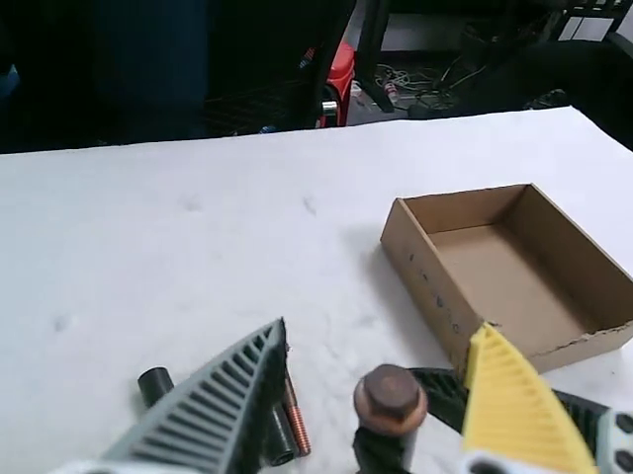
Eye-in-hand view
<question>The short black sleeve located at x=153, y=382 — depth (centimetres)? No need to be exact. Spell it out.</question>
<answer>Thirty centimetres.</answer>
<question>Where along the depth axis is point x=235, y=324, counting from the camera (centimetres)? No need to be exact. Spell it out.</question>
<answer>Thirty-seven centimetres.</answer>
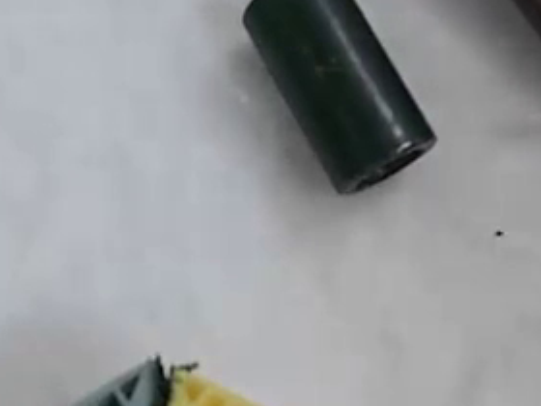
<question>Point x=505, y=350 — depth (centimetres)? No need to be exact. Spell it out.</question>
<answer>Fourteen centimetres.</answer>
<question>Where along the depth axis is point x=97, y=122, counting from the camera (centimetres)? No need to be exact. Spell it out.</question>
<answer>Fifteen centimetres.</answer>
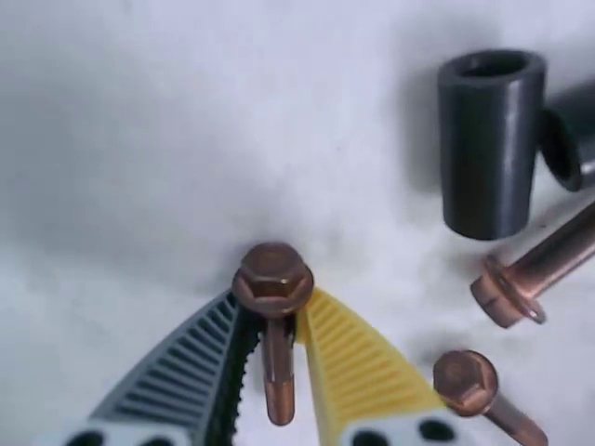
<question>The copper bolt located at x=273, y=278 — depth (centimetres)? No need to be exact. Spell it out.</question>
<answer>Eleven centimetres.</answer>
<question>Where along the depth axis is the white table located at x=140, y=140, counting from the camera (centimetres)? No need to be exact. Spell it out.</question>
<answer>Ten centimetres.</answer>
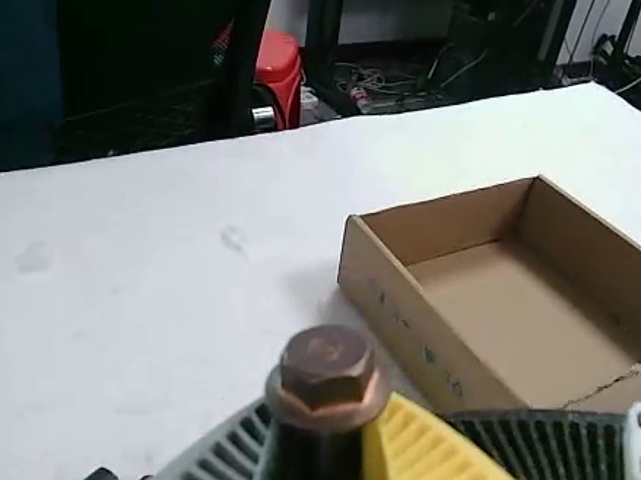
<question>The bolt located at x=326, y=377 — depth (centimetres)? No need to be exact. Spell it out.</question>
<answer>Eleven centimetres.</answer>
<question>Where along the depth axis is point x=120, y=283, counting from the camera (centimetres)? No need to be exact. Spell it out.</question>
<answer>Forty-eight centimetres.</answer>
